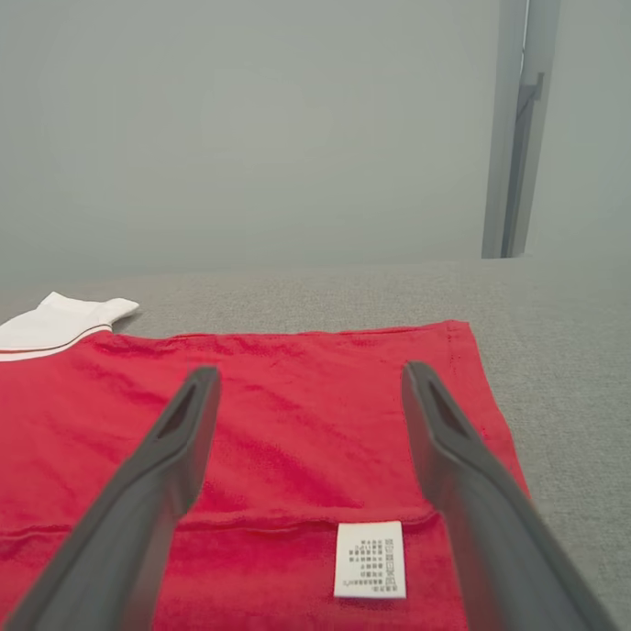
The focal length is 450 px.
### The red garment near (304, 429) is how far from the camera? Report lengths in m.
0.245 meters, roughly.

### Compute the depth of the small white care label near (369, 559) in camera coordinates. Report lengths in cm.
The depth is 17.5 centimeters.

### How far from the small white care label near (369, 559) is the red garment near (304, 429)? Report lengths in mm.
roughly 82 millimeters

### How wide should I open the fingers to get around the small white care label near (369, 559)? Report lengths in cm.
Approximately 2.6 centimeters.

